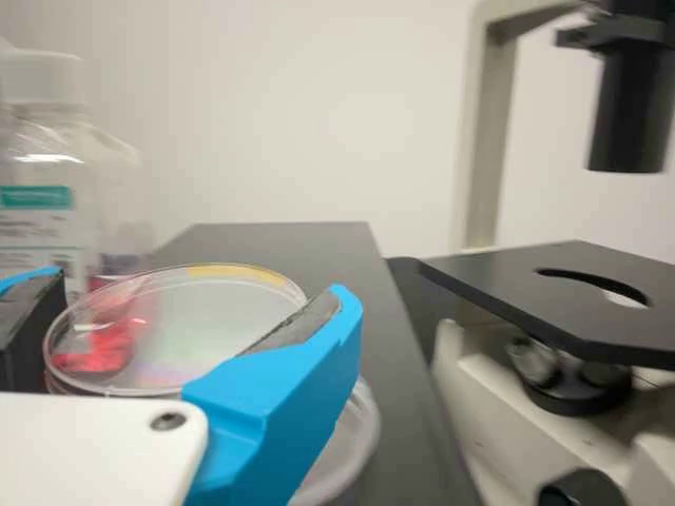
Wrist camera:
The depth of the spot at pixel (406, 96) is 1031 mm.
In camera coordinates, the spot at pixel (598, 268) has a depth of 353 mm.
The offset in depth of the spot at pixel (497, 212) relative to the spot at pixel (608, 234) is -682 mm.
